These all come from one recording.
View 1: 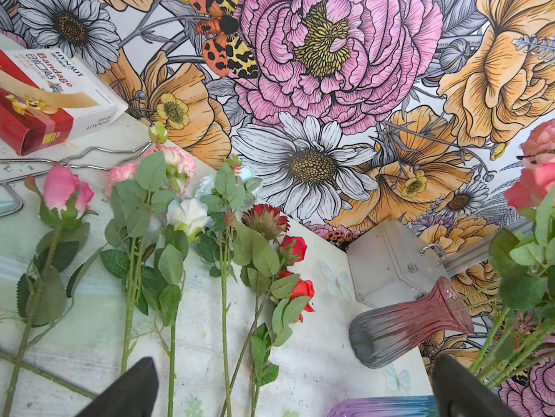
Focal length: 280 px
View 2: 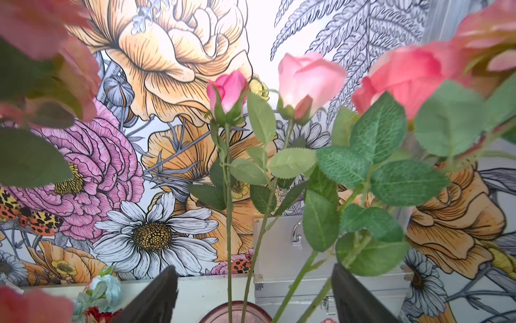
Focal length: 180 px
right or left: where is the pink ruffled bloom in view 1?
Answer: left
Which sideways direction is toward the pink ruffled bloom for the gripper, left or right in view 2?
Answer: left
